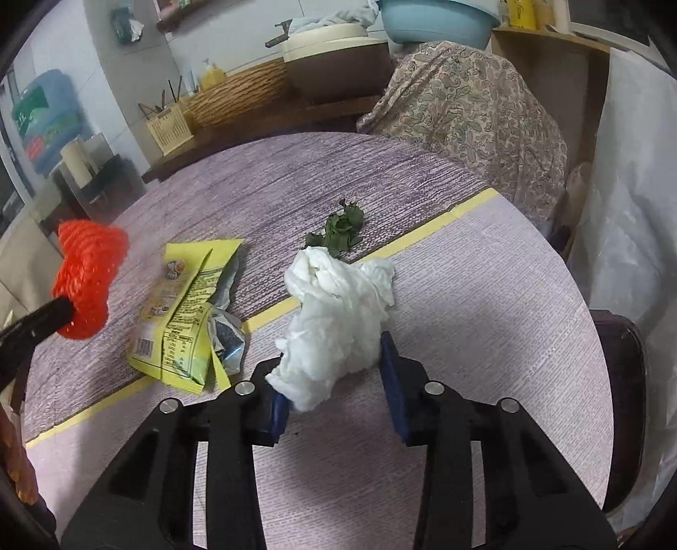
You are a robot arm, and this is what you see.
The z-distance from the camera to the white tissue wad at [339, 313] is 9.6 cm.
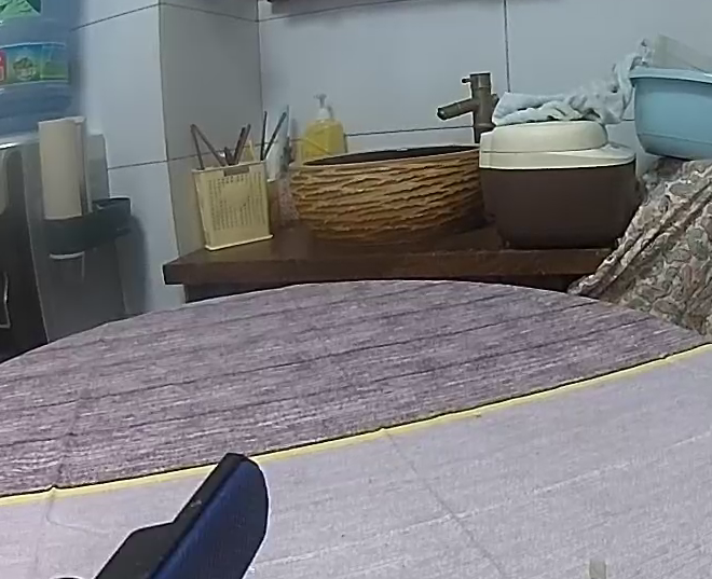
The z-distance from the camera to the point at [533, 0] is 128.4 cm.
